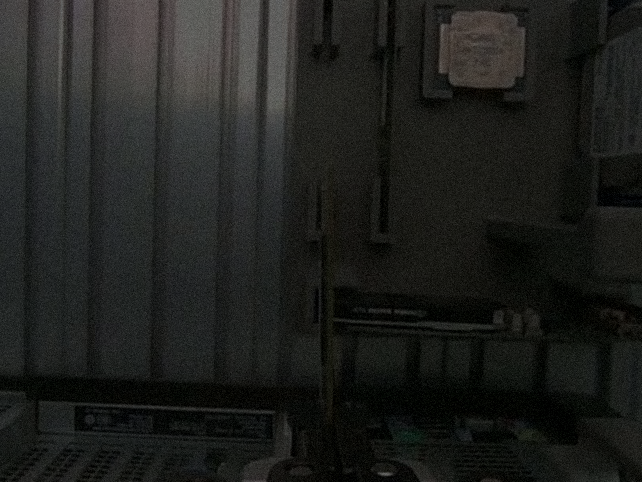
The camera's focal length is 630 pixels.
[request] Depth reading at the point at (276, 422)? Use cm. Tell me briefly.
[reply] Estimated at 36.8 centimeters.
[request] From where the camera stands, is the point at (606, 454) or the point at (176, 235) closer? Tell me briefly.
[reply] Going with the point at (606, 454).
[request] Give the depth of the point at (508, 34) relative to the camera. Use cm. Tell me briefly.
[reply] The camera is 36.0 centimeters from the point at (508, 34).
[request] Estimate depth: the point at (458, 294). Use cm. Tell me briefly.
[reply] Looks like 37.9 centimeters.
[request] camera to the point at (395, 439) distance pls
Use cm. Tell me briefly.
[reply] It's about 33.9 centimeters away.
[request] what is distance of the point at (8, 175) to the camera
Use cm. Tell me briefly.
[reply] Depth: 37.4 centimeters.
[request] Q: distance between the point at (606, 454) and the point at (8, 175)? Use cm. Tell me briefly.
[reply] ~36.7 centimeters
